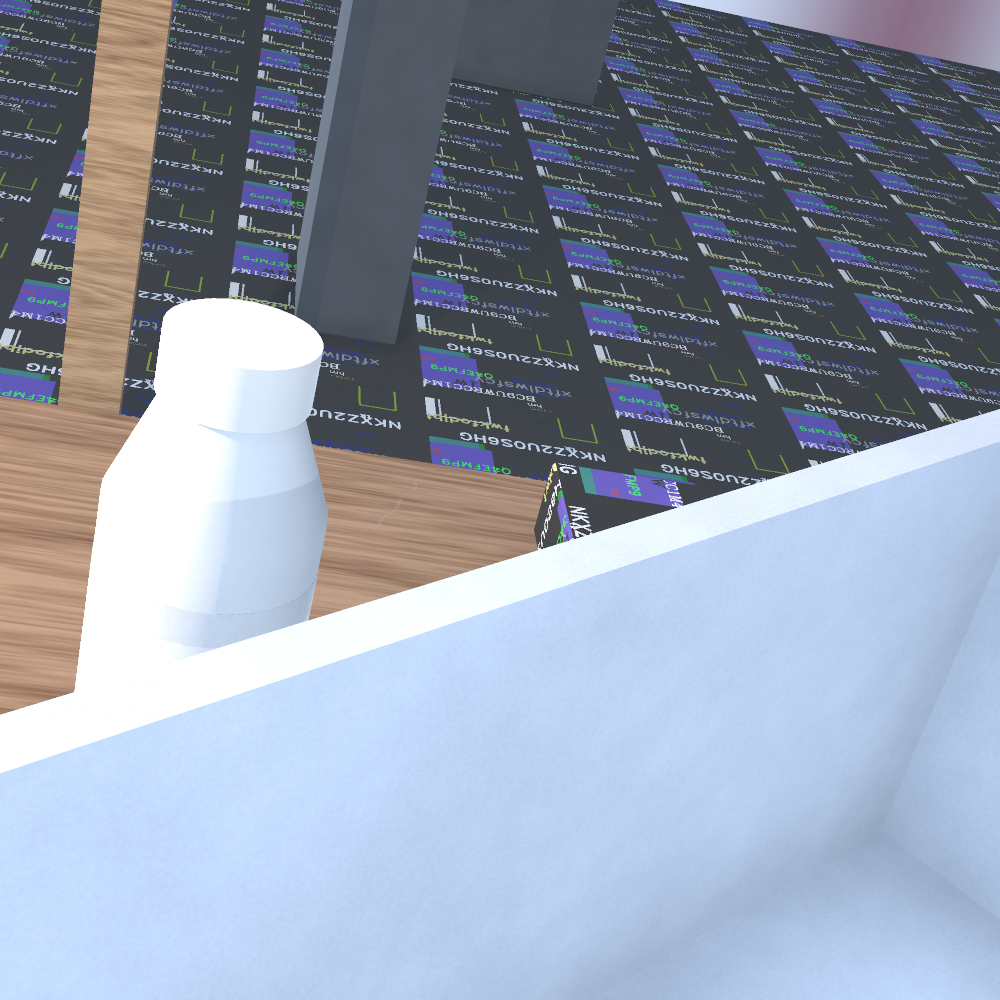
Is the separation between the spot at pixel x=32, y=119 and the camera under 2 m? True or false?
False.
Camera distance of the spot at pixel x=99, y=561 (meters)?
0.32 m.
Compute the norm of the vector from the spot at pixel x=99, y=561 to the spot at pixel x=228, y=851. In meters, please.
0.11 m.
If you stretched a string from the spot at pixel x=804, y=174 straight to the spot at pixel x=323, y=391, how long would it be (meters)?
1.67 m.
